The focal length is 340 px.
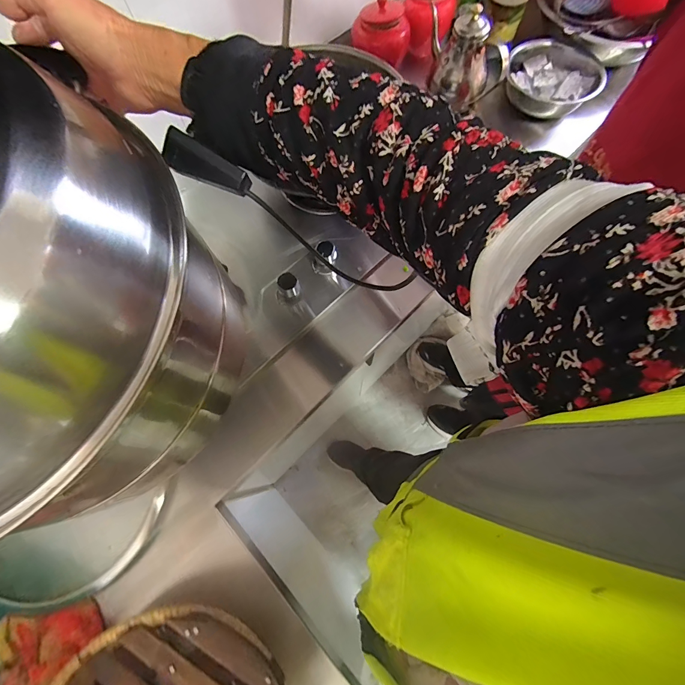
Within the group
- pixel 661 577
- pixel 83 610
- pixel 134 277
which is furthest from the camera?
pixel 83 610

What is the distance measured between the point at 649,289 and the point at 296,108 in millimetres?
214

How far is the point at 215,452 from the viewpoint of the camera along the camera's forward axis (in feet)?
2.755

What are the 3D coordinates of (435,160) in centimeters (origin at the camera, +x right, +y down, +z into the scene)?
(5.0, -9.8, 18.5)

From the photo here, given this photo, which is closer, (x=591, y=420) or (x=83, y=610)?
(x=591, y=420)

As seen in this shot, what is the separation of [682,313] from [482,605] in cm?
15.5

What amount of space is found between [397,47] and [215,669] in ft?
3.714

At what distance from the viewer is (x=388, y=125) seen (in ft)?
0.661

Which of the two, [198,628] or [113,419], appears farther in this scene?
[198,628]

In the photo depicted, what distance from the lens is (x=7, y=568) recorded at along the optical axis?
488 mm

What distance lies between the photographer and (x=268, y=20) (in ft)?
2.252

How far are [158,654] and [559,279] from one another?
1.736ft

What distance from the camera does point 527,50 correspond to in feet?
2.708

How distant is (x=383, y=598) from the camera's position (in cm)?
25.9

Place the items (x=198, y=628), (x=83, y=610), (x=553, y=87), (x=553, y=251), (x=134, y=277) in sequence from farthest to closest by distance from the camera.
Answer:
1. (x=553, y=87)
2. (x=83, y=610)
3. (x=198, y=628)
4. (x=134, y=277)
5. (x=553, y=251)

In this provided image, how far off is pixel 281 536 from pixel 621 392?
96.2cm

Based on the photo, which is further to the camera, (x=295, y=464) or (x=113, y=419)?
(x=295, y=464)

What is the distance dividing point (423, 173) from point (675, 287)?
0.401 feet

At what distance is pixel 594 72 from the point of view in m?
0.791

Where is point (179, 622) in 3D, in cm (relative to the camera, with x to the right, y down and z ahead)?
(-18.4, 31.7, 38.9)

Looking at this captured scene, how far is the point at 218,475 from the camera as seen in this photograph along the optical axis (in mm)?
838

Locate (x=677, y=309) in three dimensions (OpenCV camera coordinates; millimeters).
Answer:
(102, -10, 106)

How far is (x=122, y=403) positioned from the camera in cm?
20.2
